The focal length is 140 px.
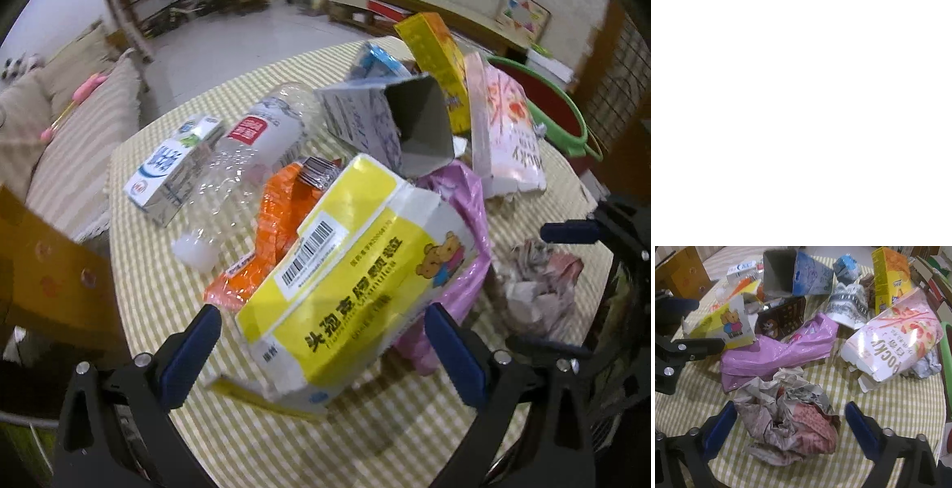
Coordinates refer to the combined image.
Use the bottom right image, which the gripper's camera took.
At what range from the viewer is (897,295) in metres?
0.137

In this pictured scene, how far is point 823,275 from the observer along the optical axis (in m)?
0.153

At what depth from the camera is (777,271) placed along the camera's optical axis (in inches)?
3.91

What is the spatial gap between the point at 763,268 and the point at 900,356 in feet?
0.490

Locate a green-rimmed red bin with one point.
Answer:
(950, 371)

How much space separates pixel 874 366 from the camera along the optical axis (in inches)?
4.39

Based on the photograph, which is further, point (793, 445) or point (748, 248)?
point (748, 248)

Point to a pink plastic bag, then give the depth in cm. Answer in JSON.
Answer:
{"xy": [777, 353], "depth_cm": 12.9}

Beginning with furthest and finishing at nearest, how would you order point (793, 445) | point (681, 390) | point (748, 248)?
1. point (748, 248)
2. point (681, 390)
3. point (793, 445)

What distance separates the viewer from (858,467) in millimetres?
114

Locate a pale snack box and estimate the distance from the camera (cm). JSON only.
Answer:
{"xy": [898, 343], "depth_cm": 11.2}

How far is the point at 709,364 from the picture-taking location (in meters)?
0.162

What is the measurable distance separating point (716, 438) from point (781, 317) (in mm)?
134

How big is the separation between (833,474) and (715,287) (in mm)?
427

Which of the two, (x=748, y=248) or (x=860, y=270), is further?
(x=748, y=248)

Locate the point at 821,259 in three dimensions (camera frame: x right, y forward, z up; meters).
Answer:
(0.056, 0.299, 0.291)

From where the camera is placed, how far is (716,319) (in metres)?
0.106

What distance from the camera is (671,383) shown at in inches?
2.79

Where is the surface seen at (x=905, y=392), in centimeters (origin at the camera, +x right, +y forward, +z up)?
(13.8, 14.8, -3.4)
